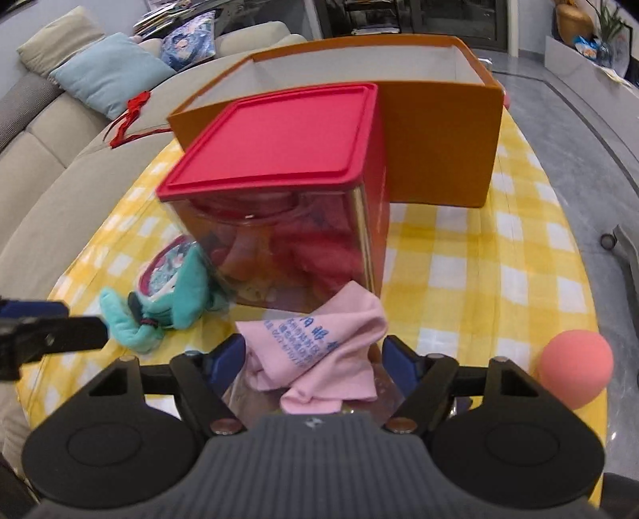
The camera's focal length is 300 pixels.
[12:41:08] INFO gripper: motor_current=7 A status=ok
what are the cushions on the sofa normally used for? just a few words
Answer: leaning on for comfort
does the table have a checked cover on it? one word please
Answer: yes
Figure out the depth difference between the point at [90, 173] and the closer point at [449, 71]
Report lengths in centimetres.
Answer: Depth difference is 24 cm.
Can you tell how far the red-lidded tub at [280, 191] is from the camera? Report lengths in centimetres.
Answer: Maybe 13 cm.
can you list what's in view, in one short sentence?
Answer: there's a clear tub with a red lid, an orange open box, a pink cloth with blue writing, a teal fabric item, a pink ball, a checked tablecloth and a sofa with cushions.
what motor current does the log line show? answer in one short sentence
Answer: the motor current is 7 A.
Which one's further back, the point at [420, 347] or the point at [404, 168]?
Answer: The point at [404, 168] is further away.
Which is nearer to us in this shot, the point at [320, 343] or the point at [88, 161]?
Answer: The point at [320, 343] is closer to the camera.
